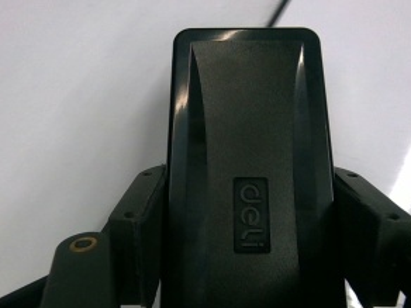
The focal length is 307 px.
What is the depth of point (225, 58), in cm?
8.9
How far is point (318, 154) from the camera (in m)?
0.082
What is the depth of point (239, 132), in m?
0.083
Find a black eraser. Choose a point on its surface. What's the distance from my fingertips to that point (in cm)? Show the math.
Where the fingertips would meet: pixel (245, 189), depth ≈ 11.4 cm
Black eraser: pixel (248, 184), depth ≈ 7.9 cm
Forward = object depth - fingertip depth = 7.9 - 11.4 = -3.5 cm
Right of the fingertips ≈ -0.2 cm
Down from the fingertips ≈ -0.3 cm
Distance = √(forward² + right² + down²) = √((-3.5)² + (-0.2)² + (-0.3)²) = 3.5 cm
